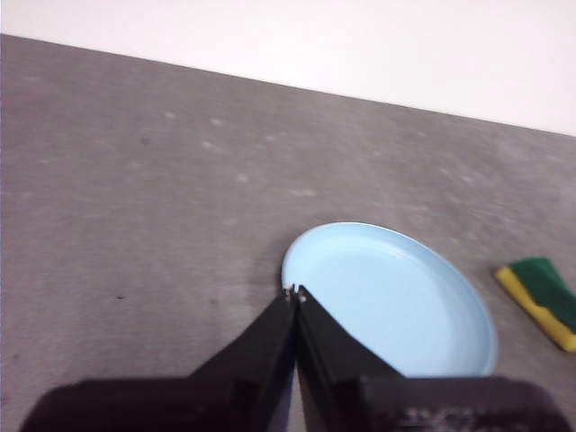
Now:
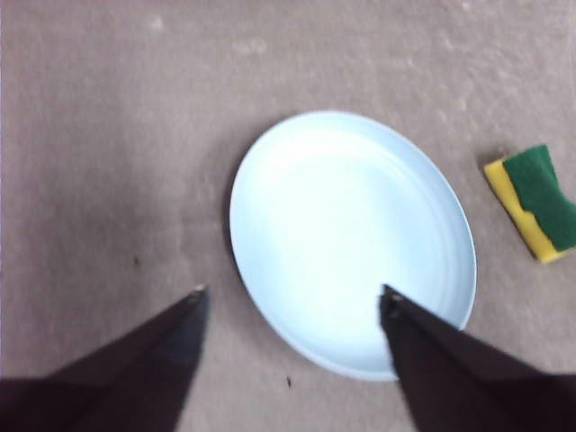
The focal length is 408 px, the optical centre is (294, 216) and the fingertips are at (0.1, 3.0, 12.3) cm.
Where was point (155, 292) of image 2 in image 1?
[223, 322]
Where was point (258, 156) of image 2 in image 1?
[305, 241]
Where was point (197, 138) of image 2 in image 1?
[263, 236]
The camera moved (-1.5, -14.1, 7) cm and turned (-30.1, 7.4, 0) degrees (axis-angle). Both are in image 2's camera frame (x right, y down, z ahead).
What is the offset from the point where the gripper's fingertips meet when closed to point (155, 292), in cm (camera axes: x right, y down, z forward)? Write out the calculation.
Match in image 1: (223, 322)
Lens distortion: small
Corrected for the turn = (223, 322) rotated by (30.1, -7.4, 0) degrees = (166, 102)
Shift in y = 102 - 292 = -190 px
Pixels from centre = 102 - 216 = -114 px
Depth = (focal length * move down - pixels from centre * move ahead) / shift = (408 * (-14.1) - (-114) * 7) / (-190) = (-5752.8 - (-798)) / (-190) = -4954.8 / (-190) = 26.1 cm
Right of the camera = (x - centre x) * depth / focal length = (155 - 294) * 26.1 / 408 = -8.9 cm
Down from the camera = (y - centre y) * depth / focal length = (292 - 216) * 26.1 / 408 = 4.9 cm
Offset = (right, down, depth) - fingertips = (-8.9, 4.9, 26.1) - (0.1, 3.0, 12.3) = (-9.0, 1.9, 13.8) cm
Between the fingers? no
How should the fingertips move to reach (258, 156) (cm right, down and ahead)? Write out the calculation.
Match in image 1: (305, 241)
Lens distortion: small
Corrected for the turn = (305, 241) rotated by (30.1, -7.4, 0) degrees = (249, 11)
Shift in y = 11 - 156 = -145 px
Pixels from centre = 11 - 216 = -205 px
Depth = (focal length * move down - pixels from centre * move ahead) / shift = (408 * (-14.1) - (-205) * 7) / (-145) = (-5752.8 - (-1435)) / (-145) = -4317.8 / (-145) = 29.8 cm
Right of the camera = (x - centre x) * depth / focal length = (258 - 294) * 29.8 / 408 = -2.6 cm
Down from the camera = (y - centre y) * depth / focal length = (156 - 216) * 29.8 / 408 = -4.4 cm
Offset = (right, down, depth) - fingertips = (-2.6, -4.4, 29.8) - (0.1, 3.0, 12.3) = (-2.7, -7.4, 17.5) cm
Between the fingers? no
